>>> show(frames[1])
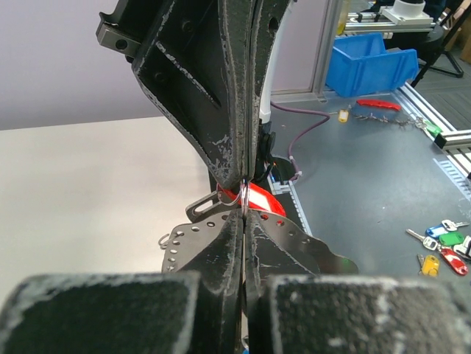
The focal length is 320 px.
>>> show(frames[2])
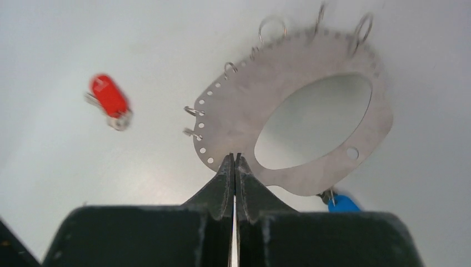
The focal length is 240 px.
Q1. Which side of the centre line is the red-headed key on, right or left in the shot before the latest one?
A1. right

